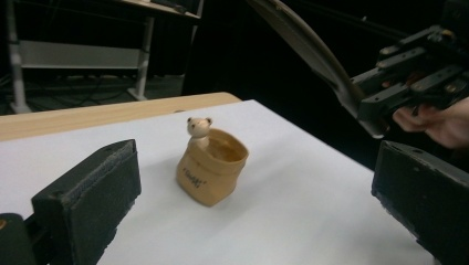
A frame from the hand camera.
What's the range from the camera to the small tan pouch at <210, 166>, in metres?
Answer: 0.285
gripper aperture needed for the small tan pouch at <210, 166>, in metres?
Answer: 0.073
